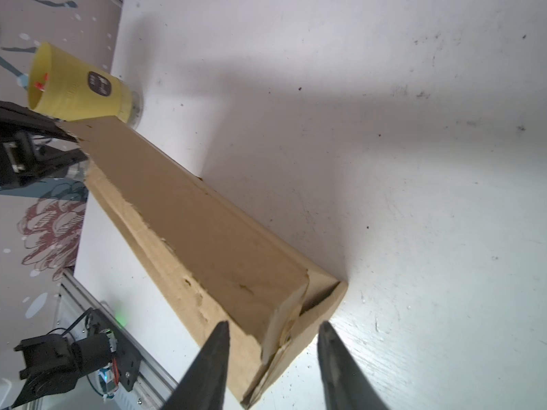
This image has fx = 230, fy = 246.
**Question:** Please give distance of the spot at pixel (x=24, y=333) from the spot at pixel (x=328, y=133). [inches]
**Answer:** 35.8 in

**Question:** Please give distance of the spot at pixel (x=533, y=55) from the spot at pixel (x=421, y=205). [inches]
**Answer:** 5.8 in

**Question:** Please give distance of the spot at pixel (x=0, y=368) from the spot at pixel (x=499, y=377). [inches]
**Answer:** 24.4 in

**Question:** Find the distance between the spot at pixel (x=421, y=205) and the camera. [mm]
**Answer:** 232 mm

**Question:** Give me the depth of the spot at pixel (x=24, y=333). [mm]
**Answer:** 625 mm

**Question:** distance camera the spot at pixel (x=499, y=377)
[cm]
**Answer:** 19.7 cm

